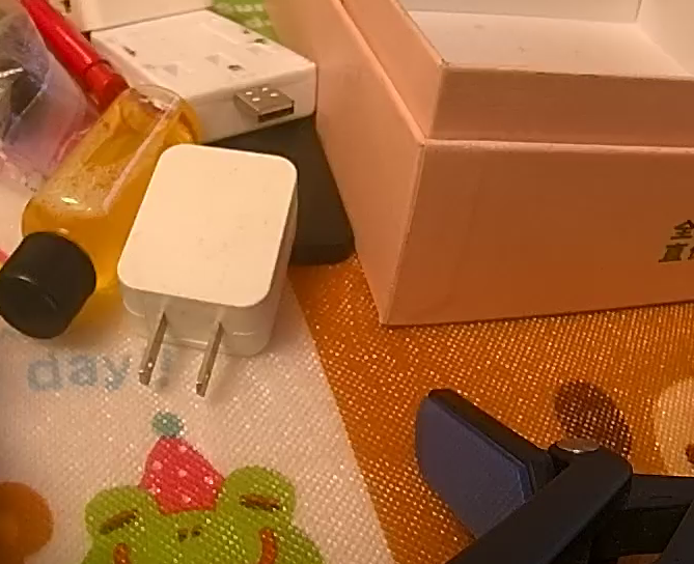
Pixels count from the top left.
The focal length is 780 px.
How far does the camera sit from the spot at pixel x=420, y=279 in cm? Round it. 18 centimeters
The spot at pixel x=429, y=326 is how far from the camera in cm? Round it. 19 centimeters
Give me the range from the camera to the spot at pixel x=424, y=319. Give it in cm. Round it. 19 centimeters
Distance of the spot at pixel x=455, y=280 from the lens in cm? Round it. 18 centimeters
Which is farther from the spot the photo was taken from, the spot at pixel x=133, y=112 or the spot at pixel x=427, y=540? the spot at pixel x=133, y=112
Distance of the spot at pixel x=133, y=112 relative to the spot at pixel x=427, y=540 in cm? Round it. 14 centimeters
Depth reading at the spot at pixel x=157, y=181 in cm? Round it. 18 centimeters
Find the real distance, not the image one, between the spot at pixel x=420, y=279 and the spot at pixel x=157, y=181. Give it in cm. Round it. 7 centimeters
